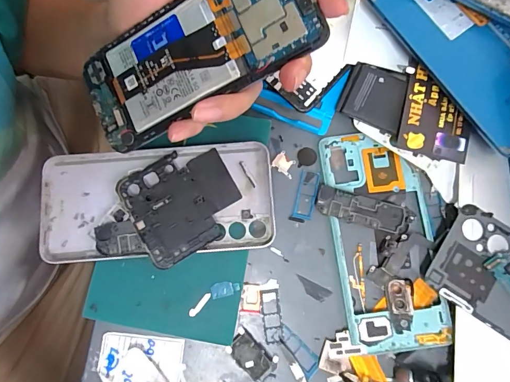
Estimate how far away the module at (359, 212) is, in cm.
27.2
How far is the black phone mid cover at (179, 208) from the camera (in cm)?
25.8
